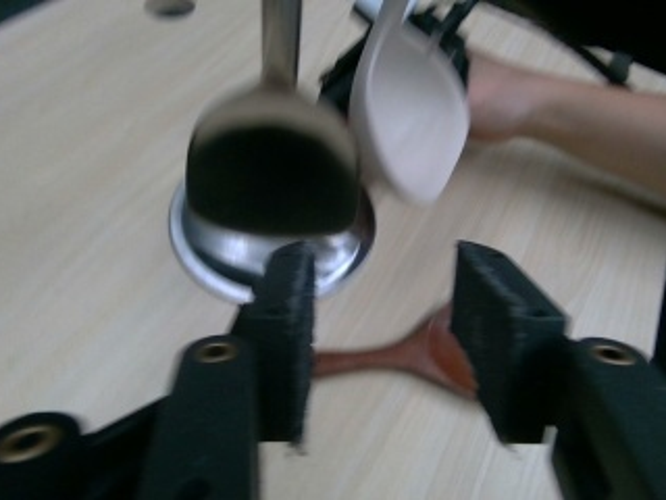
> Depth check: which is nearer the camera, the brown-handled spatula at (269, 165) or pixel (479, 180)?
brown-handled spatula at (269, 165)
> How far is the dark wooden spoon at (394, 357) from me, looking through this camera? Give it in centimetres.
27.0
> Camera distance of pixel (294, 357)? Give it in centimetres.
7.7
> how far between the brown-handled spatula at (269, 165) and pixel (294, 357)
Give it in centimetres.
13.7
